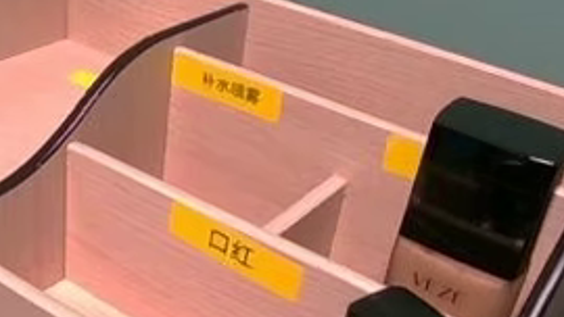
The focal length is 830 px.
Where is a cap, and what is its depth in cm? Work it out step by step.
Position in the image: (491, 167)
Edges: (454, 258), (512, 112)
Size in the image = √((512 - 454)² + (258 - 112)²) = 157 px
Real size ≈ 4.6 cm
Depth = focal length × real size / size in the image = 830 × 4.6 / 157 = 24.3 cm
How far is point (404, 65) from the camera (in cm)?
32.1
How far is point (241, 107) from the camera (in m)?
0.31
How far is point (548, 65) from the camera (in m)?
0.42
